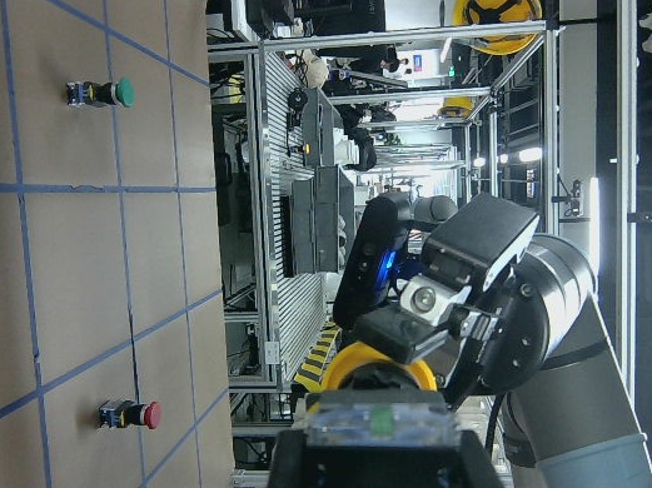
How far from the camera would you say the spot at pixel x=354, y=444 is?
(1) 5 inches
(2) 9 inches
(3) 3 inches
(4) 2 inches
1
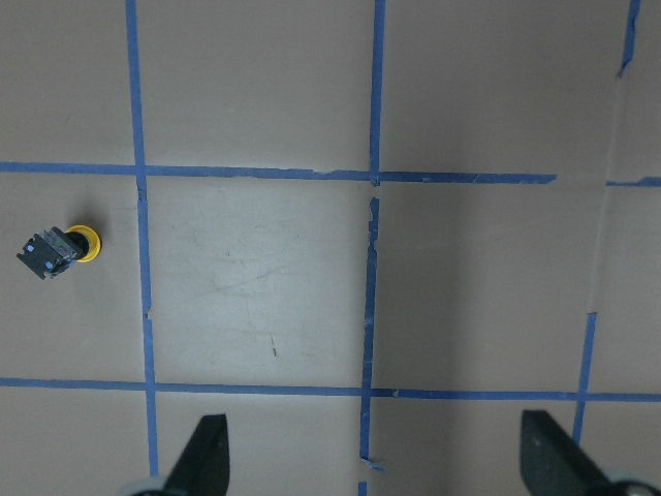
How far from the camera would you say the spot at pixel x=107, y=279 is?
(1) 8 inches
(2) 13 inches
(3) 32 inches
(4) 20 inches
4
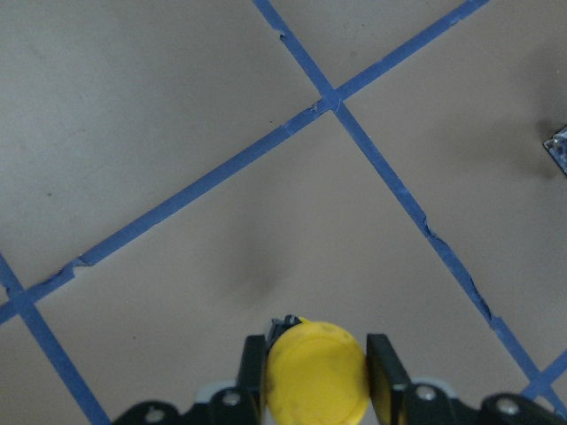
How far from the camera would you say the spot at pixel x=68, y=148 is?
(1) 17 inches
(2) 11 inches
2
